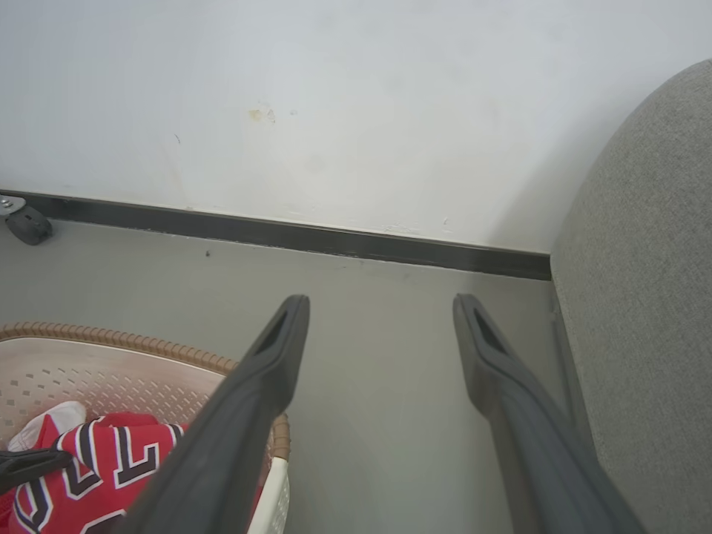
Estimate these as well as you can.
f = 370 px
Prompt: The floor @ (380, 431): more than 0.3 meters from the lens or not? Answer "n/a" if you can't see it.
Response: yes

